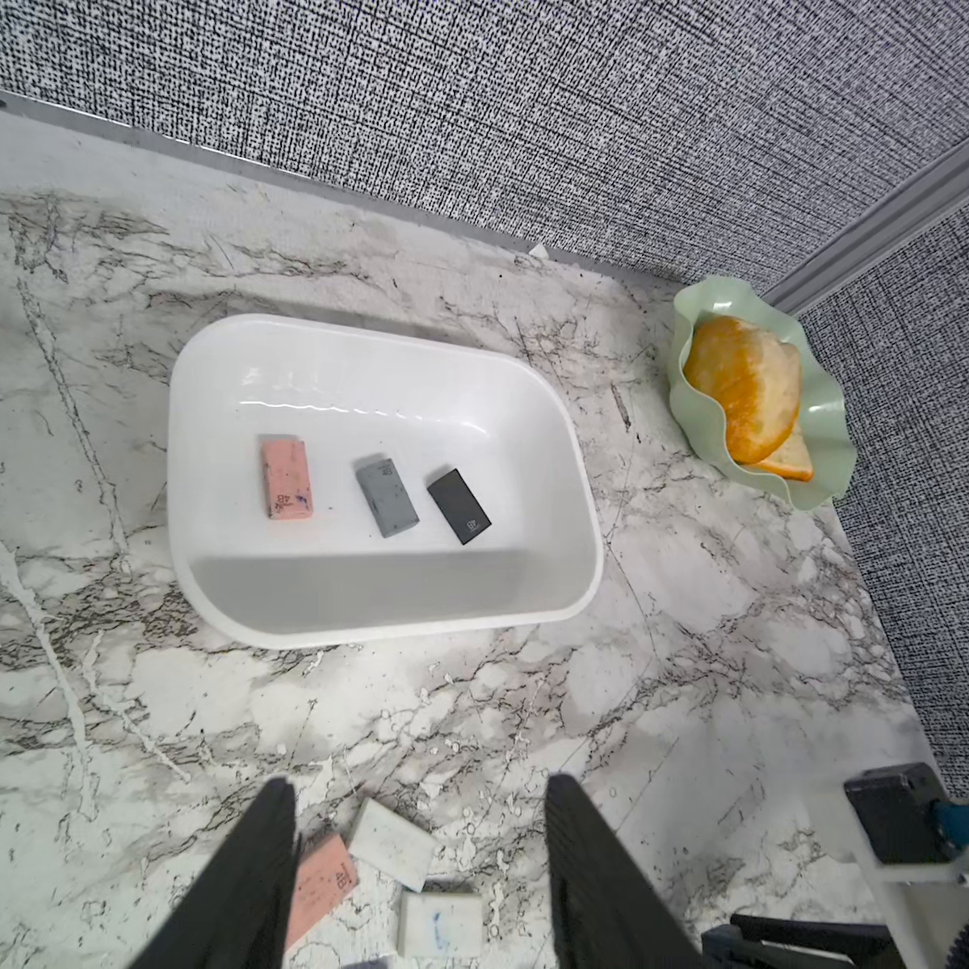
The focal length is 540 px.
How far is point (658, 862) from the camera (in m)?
0.342
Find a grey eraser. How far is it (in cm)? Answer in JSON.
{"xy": [387, 496], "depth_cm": 33.6}
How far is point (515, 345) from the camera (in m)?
0.447
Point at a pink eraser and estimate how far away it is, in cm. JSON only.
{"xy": [290, 499], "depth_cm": 30.7}
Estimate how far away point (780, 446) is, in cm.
46.8
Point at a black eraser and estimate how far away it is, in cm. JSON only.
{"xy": [451, 492], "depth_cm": 35.8}
